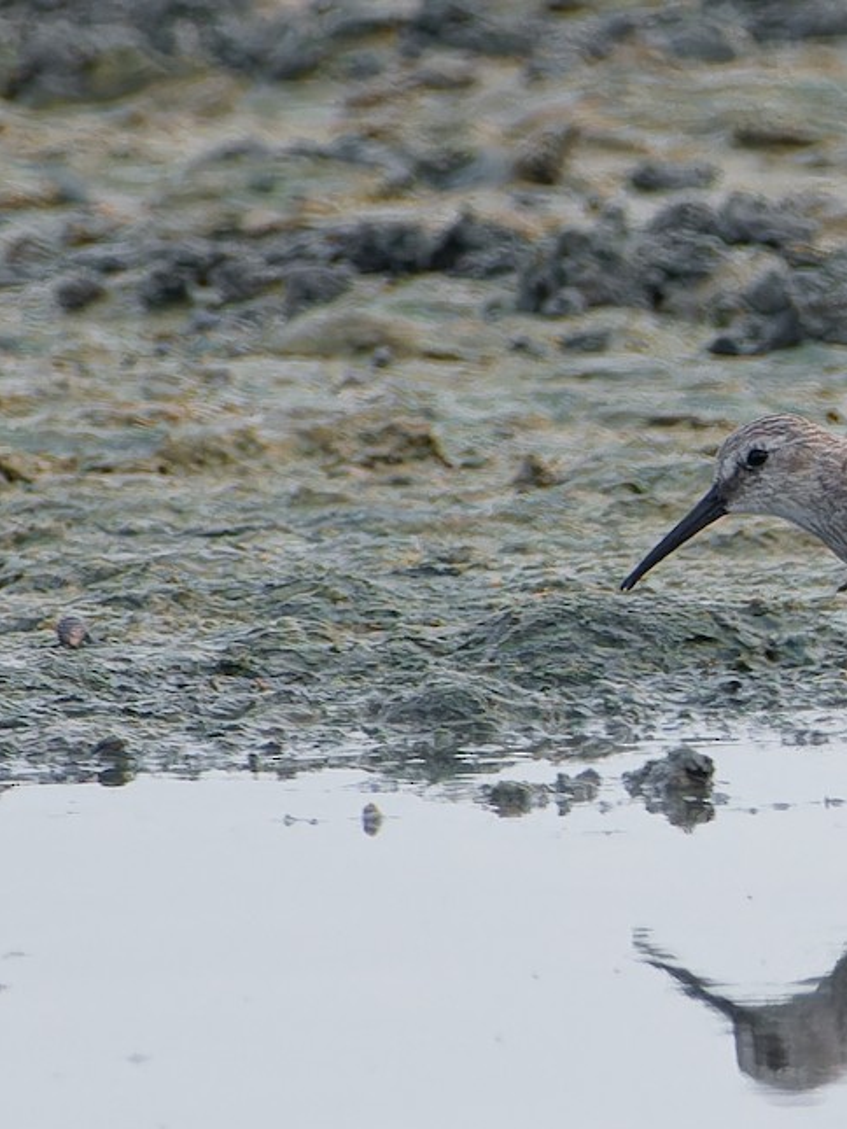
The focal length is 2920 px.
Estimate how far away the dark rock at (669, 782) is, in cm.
760.2
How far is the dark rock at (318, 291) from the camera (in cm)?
1339.1
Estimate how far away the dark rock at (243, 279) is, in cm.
1360.9
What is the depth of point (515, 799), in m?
7.621
